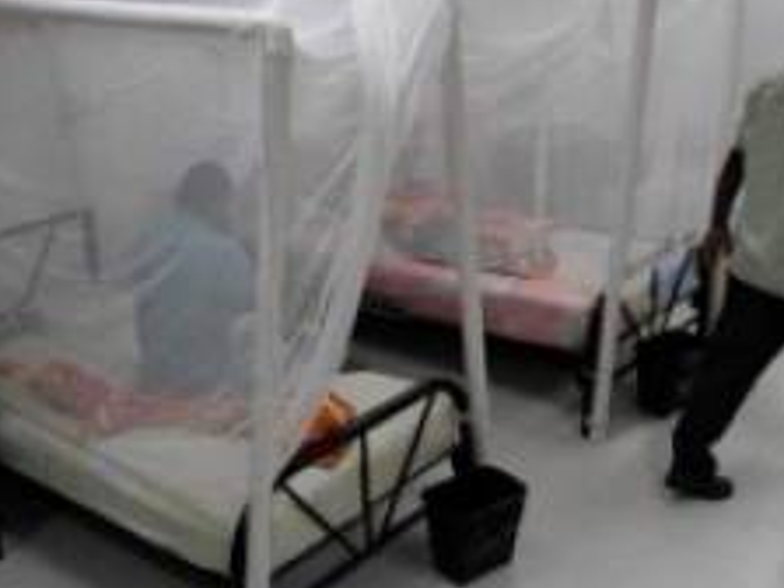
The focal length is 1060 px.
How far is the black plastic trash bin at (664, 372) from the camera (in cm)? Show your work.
Edges: (666, 328), (666, 417)
True size ≈ 33.6 cm
Size in the image = 417 − 328 = 89 px
Depth = focal length × true size / size in the image = 1060 × 33.6 / 89 = 400.2 cm
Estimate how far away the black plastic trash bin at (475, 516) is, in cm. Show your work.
Edges: (475, 463), (475, 582)
True size ≈ 34.9 cm
Size in the image = 582 − 463 = 119 px
Depth = focal length × true size / size in the image = 1060 × 34.9 / 119 = 310.9 cm
